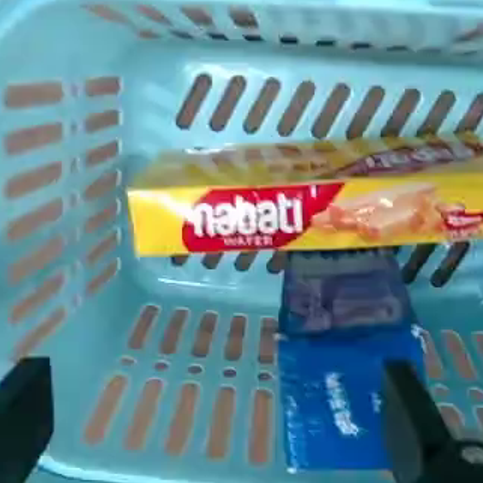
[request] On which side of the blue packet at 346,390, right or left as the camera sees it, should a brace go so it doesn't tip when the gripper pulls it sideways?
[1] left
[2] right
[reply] 1
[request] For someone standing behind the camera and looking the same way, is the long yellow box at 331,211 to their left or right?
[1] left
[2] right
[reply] 2
